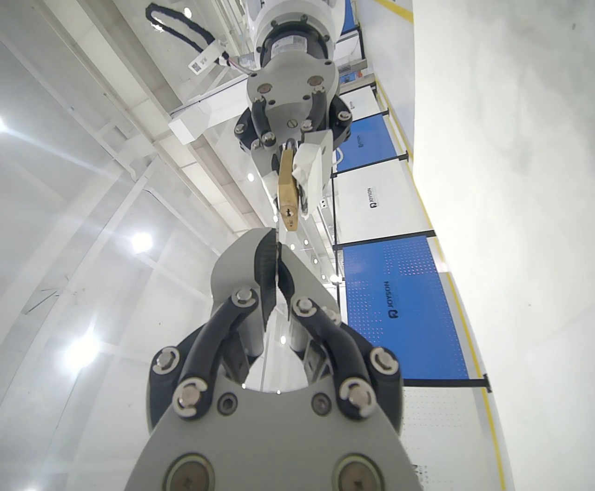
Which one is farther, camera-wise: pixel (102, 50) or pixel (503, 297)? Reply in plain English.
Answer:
Pixel (102, 50) is farther.
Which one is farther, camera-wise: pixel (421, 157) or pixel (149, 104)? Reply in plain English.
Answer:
Pixel (149, 104) is farther.
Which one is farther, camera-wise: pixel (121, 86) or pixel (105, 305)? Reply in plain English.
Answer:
Pixel (121, 86) is farther.
